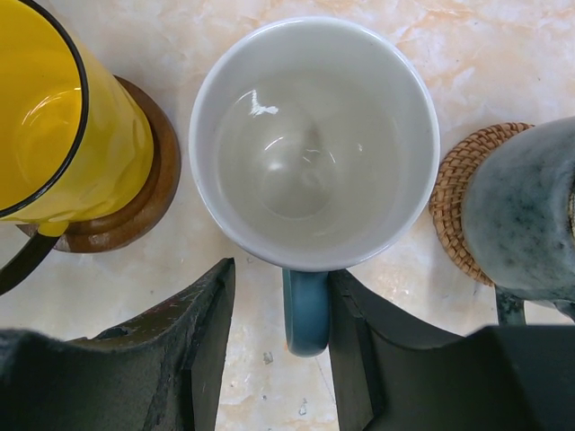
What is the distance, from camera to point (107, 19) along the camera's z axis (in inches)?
8.69

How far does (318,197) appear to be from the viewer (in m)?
0.191

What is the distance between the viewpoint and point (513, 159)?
16.5 centimetres

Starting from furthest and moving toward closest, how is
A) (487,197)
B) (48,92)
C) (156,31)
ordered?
1. (156,31)
2. (48,92)
3. (487,197)

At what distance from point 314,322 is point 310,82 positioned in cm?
9.1

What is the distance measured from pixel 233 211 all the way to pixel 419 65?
179mm

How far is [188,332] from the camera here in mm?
78

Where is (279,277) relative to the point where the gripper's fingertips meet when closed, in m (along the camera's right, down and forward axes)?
(-0.001, 0.017, 0.072)

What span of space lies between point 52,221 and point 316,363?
16.6 centimetres

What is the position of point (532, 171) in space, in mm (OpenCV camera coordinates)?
(106, -21, 151)

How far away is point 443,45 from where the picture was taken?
23.0 centimetres

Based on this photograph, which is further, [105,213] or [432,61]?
[432,61]

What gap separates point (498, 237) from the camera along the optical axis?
16.6cm

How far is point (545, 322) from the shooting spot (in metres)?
0.228

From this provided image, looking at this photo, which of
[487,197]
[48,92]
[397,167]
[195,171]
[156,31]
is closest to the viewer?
[195,171]

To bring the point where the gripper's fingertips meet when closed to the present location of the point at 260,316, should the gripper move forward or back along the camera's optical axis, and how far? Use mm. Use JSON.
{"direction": "forward", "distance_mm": 71}

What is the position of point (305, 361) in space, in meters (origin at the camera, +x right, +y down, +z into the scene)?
(0.011, 0.090, 0.220)

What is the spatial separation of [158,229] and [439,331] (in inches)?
7.20

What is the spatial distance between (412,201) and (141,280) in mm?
171

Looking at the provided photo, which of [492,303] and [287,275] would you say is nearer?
[287,275]

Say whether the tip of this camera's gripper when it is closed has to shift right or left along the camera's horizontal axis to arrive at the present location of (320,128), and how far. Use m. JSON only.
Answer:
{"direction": "right", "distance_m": 0.019}

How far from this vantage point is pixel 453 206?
0.222 metres

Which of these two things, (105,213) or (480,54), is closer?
(105,213)

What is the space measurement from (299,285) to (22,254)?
14.7cm

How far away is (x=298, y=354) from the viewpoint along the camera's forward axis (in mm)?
124

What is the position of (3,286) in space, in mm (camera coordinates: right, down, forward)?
(-132, 32, 161)

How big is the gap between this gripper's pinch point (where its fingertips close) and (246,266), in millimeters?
75
